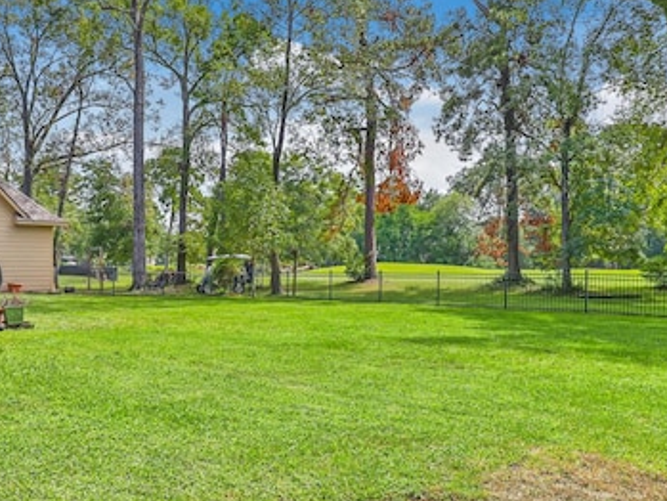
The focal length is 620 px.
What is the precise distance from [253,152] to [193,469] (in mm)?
21688

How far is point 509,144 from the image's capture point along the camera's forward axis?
22.3m

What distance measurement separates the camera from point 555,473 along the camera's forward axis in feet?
13.1

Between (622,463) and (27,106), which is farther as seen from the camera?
(27,106)

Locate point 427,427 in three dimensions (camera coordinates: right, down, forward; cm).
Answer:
(72, 138, 489)

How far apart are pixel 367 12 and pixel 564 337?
15.3 m

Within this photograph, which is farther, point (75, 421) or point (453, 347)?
point (453, 347)

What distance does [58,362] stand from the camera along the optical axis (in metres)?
7.24

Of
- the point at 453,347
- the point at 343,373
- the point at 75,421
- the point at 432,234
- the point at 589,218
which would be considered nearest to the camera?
the point at 75,421

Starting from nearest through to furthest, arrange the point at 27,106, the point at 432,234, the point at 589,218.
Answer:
the point at 589,218 < the point at 27,106 < the point at 432,234

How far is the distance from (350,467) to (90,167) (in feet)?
92.0

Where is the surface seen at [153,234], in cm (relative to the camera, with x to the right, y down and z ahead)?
(-914, -83, 3082)

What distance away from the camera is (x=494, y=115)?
76.3 feet

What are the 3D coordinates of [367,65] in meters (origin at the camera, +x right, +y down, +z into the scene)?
(1.16, -6.47, 21.76)

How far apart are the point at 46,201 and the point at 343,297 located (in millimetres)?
26454

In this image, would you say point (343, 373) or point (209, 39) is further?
point (209, 39)

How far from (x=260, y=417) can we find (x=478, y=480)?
1.91 m

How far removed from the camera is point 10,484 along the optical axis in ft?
11.4

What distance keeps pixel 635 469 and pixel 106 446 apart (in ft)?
11.5

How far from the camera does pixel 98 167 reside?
94.2 feet

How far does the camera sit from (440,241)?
63.4m

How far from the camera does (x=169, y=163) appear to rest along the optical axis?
27.4 m

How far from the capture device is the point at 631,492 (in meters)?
3.74
